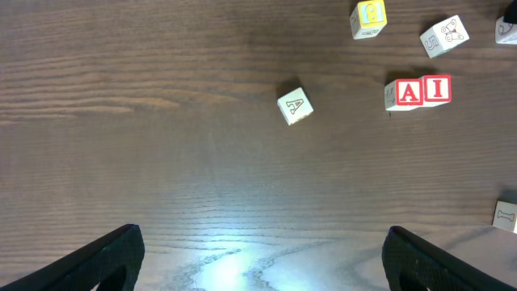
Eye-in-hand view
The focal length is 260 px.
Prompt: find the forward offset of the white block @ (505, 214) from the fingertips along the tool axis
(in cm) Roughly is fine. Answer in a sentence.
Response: The along-axis distance from the fingertips to the white block @ (505, 214) works out to 16 cm.

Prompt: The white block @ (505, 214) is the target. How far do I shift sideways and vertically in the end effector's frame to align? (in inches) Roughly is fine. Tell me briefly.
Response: The gripper should go 11 in right and 5 in down.

